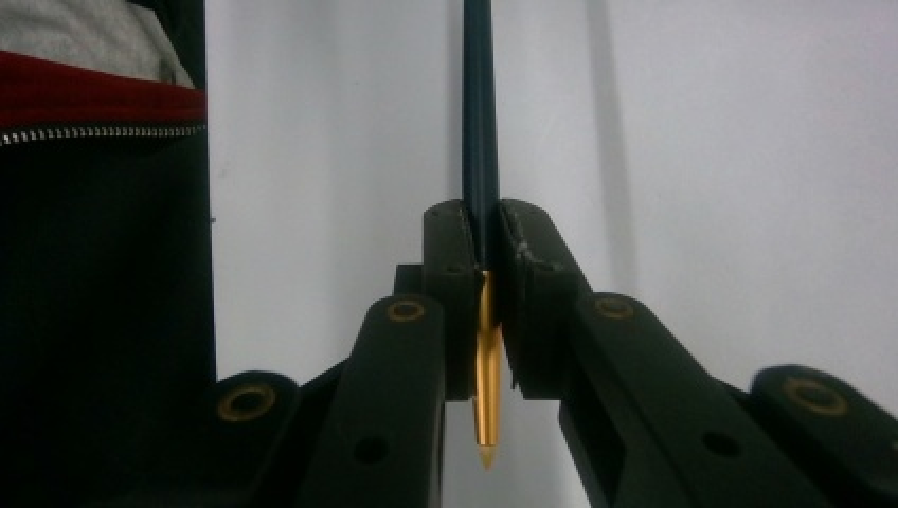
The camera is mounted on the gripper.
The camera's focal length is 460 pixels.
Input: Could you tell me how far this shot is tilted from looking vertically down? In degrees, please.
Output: 14
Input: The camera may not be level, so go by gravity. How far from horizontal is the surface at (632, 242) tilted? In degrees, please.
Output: 0
